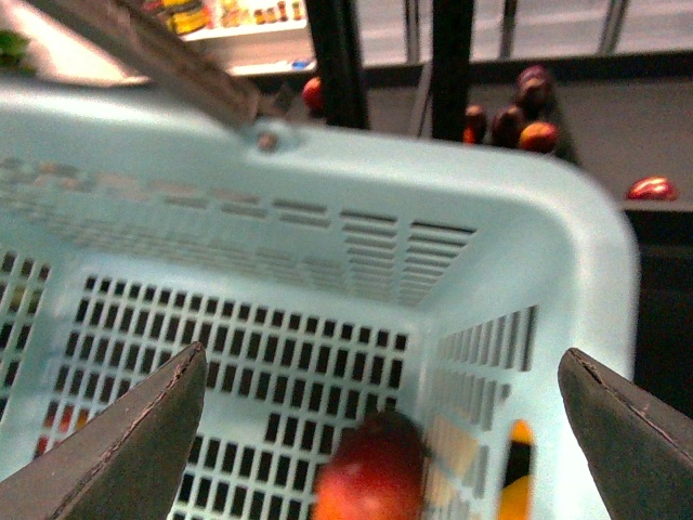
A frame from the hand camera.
Report the oblong red mango blushing orange located at x=371, y=477's offset above or below the gripper's aim line in the gripper's frame. (Unit: centimetres) Tell me briefly.
Looks like 17.6 cm down.
The oblong red mango blushing orange located at x=371, y=477 — how far ahead of the fingertips along the approach axis (centimetres)? Tell me briefly.
Looks like 8.8 cm.
